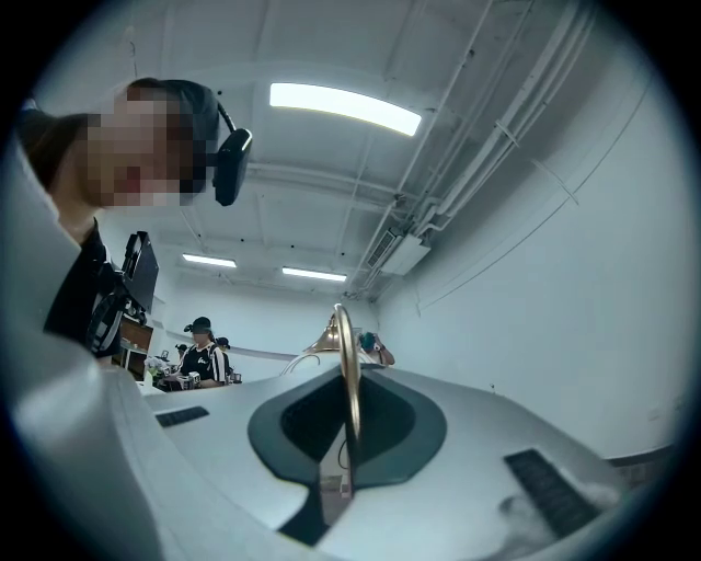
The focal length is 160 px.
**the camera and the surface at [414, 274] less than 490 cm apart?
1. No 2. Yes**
2

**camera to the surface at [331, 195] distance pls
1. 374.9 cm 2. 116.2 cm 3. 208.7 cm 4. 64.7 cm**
3

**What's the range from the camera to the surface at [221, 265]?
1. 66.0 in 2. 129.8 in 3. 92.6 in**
2

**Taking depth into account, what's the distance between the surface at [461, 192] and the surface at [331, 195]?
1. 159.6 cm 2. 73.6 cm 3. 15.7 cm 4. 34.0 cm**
1

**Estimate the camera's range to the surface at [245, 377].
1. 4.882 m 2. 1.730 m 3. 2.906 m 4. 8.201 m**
3

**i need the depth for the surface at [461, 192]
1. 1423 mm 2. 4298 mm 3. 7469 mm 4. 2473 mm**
1

